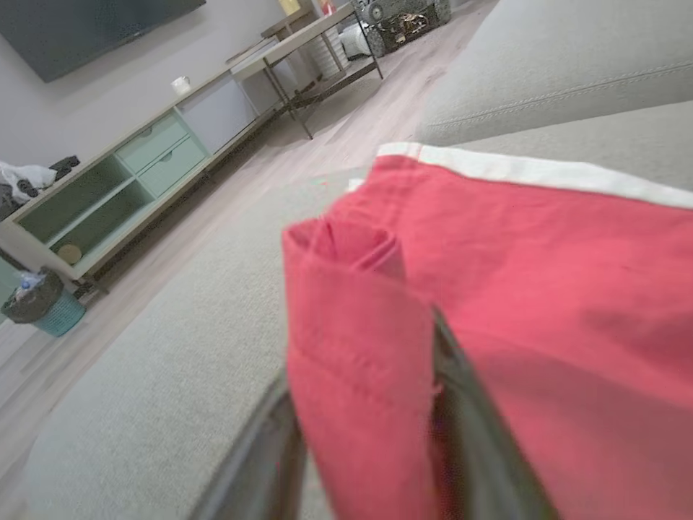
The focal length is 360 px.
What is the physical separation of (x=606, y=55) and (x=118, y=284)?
6.887 ft

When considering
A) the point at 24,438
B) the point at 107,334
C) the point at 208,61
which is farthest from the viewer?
the point at 208,61

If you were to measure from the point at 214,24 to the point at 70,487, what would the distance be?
3.042 metres

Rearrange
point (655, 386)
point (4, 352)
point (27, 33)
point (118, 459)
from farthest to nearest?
point (4, 352), point (27, 33), point (118, 459), point (655, 386)

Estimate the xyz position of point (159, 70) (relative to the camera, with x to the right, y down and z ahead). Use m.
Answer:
(-1.152, -1.167, 2.346)

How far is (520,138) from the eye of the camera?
1.031 ft

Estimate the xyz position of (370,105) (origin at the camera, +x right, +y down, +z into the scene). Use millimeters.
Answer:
(139, -856, 2050)

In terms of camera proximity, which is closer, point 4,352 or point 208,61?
point 4,352

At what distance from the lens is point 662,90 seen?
1.172ft

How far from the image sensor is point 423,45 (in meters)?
2.624

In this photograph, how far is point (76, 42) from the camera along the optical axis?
77.48 inches

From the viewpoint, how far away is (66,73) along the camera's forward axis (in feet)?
6.341

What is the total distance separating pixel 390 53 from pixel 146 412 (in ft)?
10.403

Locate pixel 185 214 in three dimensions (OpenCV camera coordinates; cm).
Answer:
(-96.7, -27.1, 224.2)

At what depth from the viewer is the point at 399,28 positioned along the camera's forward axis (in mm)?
2889

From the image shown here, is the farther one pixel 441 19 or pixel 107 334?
pixel 441 19

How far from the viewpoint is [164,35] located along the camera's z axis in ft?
7.796

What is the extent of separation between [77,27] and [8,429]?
76.84 inches

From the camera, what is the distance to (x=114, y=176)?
1965 millimetres

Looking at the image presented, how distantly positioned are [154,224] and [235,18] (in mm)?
1623

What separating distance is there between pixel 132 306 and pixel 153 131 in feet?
3.286

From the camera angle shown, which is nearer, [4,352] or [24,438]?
[24,438]

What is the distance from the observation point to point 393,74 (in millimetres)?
2347
